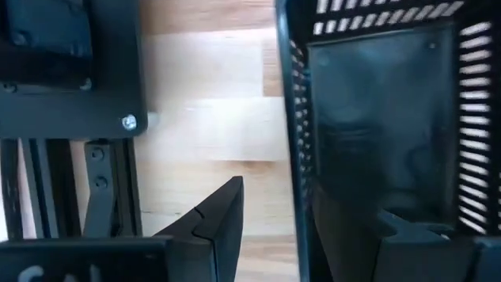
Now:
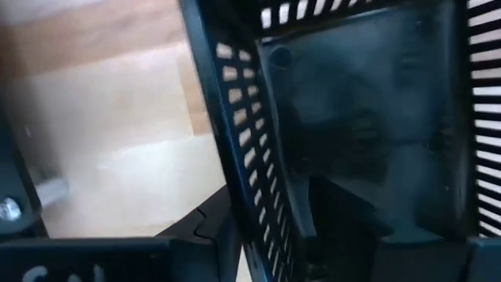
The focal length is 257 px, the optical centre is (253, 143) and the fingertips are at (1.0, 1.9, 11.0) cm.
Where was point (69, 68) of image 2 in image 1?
[186, 33]
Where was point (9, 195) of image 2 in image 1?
[131, 112]
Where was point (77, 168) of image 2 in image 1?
[169, 107]
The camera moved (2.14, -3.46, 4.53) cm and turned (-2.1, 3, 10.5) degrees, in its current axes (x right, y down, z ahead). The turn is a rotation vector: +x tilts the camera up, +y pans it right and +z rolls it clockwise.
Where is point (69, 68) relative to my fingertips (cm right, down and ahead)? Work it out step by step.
In image 1: (186, 33)
Lens distortion: small
With the camera's turn undone = (186, 33) rotated by (2.1, -3, -10.5) degrees = (150, 36)
Disparity in x = 150 - 69 = 81 px
Pixels from centre = 150 - 253 = -103 px
Depth = (focal length * move right - pixels from centre * move ahead) / disparity = (257 * 2.14 - (-103) * 4.53) / 81 = (549.98 - (-466.59)) / 81 = 1016.57 / 81 = 12.6 cm
Right of the camera = (x - centre x) * depth / focal length = (69 - 253) * 12.6 / 257 = -9.0 cm
Down from the camera = (y - centre y) * depth / focal length = (68 - 143) * 12.6 / 257 = -3.7 cm
Offset = (right, down, depth) - fingertips = (-9.0, -3.7, 12.6) - (1.0, 1.9, 11.0) = (-10.0, -5.6, 1.6) cm
Would the fingertips close on that exact spot? no
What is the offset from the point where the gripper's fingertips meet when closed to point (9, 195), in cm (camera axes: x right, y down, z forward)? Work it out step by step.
In image 1: (131, 112)
Lens distortion: small
With the camera's turn undone = (131, 112) rotated by (2.1, -3, -10.5) degrees = (109, 126)
Disparity in x = 109 - 9 = 100 px
Pixels from centre = 109 - 253 = -144 px
Depth = (focal length * move right - pixels from centre * move ahead) / disparity = (257 * 2.14 - (-144) * 4.53) / 100 = (549.98 - (-652.32)) / 100 = 1202.3 / 100 = 12.0 cm
Right of the camera = (x - centre x) * depth / focal length = (9 - 253) * 12.0 / 257 = -11.4 cm
Down from the camera = (y - centre y) * depth / focal length = (195 - 143) * 12.0 / 257 = 2.4 cm
Offset = (right, down, depth) - fingertips = (-11.4, 2.4, 12.0) - (1.0, 1.9, 11.0) = (-12.4, 0.5, 1.0) cm
Would the fingertips close on that exact spot? no
